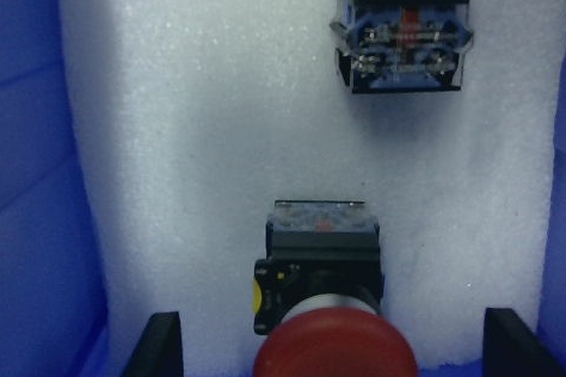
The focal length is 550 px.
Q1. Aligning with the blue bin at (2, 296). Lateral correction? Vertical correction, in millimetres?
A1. left by 88, up by 15

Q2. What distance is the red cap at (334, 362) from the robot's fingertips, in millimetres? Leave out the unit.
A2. 37

